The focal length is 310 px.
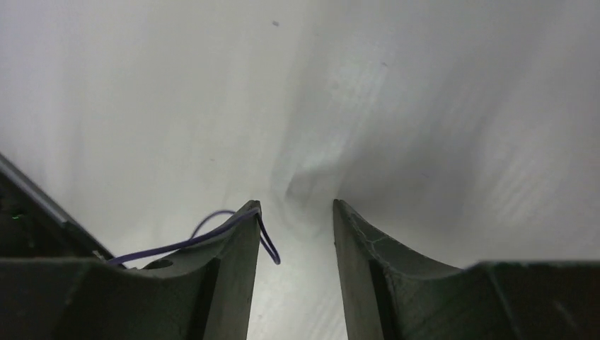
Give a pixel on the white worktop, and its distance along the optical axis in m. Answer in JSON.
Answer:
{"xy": [396, 106], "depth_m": 0.130}

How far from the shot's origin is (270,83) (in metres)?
0.156

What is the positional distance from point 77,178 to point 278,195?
208 mm

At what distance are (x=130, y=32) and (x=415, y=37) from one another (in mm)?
175

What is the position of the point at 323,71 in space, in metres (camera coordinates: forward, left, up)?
(0.142, -0.012, 0.046)

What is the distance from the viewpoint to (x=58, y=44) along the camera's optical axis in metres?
0.234

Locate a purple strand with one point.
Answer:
(177,244)

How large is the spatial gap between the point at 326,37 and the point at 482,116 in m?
0.073

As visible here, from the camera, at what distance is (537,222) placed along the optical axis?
0.116 meters

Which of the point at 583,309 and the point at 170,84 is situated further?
the point at 170,84

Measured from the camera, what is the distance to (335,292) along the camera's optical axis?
0.548 feet

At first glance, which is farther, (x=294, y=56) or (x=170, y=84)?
(x=170, y=84)

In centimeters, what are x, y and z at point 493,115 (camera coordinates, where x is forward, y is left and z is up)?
(11.5, -7.4, 2.1)

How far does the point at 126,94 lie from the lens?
0.210 meters

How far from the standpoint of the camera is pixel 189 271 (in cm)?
6.4

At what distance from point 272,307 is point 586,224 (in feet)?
0.522

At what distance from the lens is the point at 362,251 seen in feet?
0.281

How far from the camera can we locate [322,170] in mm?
154
